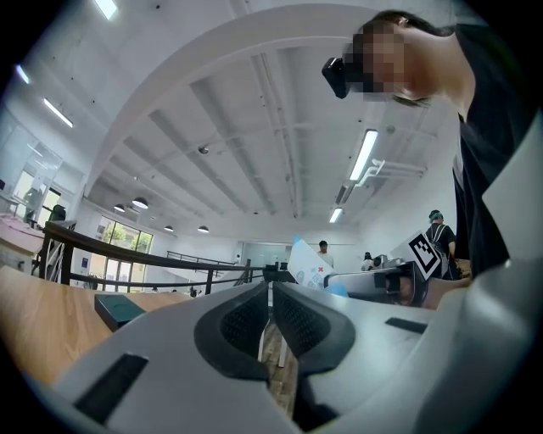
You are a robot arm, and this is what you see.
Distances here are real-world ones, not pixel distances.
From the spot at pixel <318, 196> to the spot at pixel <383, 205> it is 2368 mm.
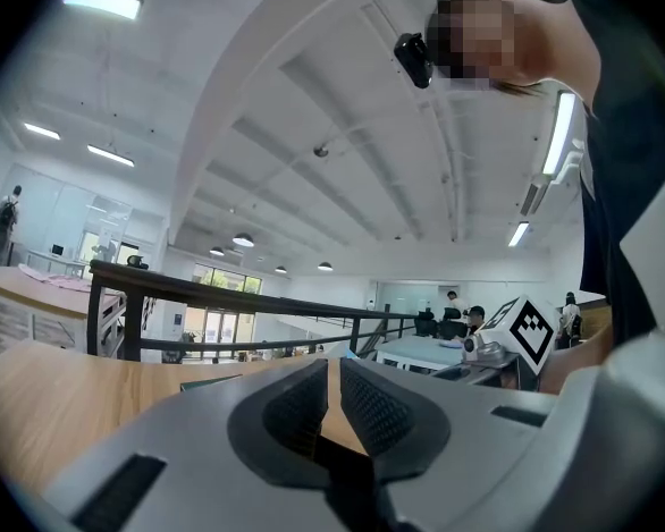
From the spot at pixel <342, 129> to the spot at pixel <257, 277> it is 7223 mm.
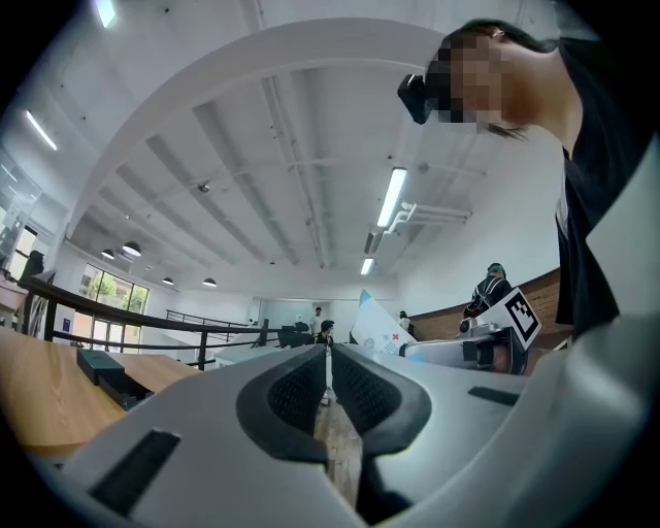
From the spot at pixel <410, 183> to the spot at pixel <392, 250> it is 2335 mm.
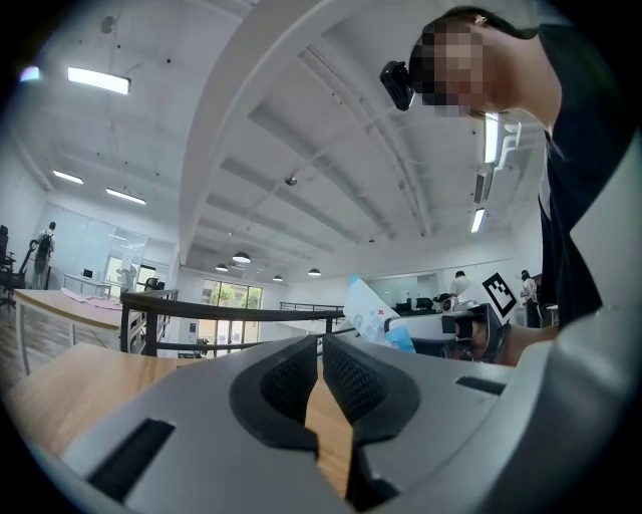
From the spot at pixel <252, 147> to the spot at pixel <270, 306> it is 7594 mm.
